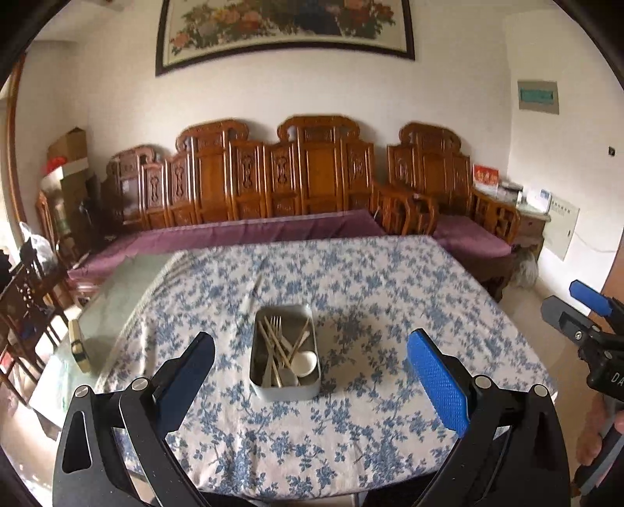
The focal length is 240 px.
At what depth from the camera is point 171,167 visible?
4.434 ft

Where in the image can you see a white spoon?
[306, 361]

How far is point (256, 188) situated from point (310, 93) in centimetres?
72.6

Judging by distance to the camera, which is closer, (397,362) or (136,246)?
(397,362)

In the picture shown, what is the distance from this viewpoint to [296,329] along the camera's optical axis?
53.1cm

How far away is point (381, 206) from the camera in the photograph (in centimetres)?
135.2

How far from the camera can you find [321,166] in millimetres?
1425

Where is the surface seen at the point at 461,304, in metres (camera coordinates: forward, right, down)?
(0.576, 0.421, 0.109)

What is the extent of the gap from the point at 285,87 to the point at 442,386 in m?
1.666

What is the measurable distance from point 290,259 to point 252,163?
91.4 centimetres

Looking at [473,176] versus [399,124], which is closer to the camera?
[399,124]

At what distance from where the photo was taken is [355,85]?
4.046 feet

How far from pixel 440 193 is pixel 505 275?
740 millimetres

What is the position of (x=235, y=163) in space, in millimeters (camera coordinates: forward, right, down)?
(1384, -488, -652)

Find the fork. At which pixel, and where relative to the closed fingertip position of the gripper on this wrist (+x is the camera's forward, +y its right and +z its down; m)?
[275, 326], offset (0.368, -0.077, 0.095)

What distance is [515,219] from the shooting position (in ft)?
3.469

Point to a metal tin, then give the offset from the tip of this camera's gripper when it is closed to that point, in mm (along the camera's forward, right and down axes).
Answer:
(286, 353), offset (333, -52, 144)

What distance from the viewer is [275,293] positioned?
25.71 inches

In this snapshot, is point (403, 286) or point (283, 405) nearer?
point (283, 405)

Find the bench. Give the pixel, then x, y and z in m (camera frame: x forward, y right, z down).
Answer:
(312, 226), at (1.333, 0.003, -0.219)

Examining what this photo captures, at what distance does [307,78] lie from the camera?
120.0cm
